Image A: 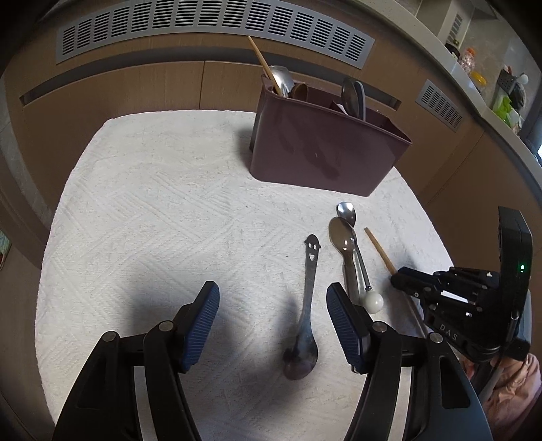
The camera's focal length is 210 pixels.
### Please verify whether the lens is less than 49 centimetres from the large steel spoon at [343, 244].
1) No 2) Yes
2)

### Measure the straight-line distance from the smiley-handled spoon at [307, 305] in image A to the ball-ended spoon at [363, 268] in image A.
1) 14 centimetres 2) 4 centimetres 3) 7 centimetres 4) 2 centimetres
3)

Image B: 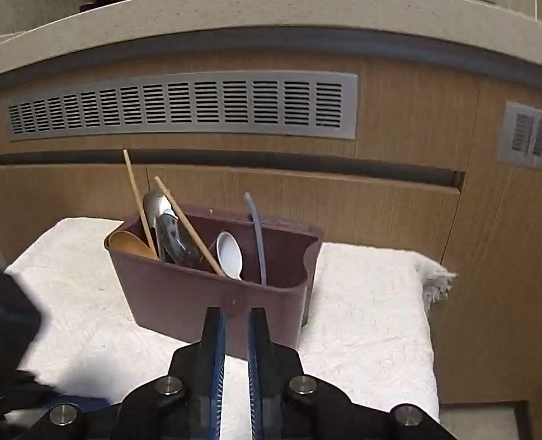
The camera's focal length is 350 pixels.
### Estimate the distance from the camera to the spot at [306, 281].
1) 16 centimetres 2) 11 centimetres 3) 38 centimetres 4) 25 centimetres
4)

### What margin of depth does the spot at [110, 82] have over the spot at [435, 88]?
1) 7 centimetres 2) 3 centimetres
1)

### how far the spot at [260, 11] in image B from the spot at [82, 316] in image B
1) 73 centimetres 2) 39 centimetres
2)

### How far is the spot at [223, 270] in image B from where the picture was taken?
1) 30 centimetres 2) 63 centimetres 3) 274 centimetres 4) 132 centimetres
1)

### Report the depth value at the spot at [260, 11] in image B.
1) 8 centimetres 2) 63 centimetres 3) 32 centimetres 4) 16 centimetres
3)

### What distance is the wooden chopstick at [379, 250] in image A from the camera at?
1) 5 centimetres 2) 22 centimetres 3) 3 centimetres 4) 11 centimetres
2)

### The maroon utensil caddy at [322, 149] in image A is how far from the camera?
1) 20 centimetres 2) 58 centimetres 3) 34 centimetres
1)

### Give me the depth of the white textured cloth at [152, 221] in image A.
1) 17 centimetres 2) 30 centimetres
1)

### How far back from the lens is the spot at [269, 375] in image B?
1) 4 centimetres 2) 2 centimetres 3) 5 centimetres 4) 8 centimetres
4)

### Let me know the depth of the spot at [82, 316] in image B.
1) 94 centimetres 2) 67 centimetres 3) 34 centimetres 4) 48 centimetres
3)

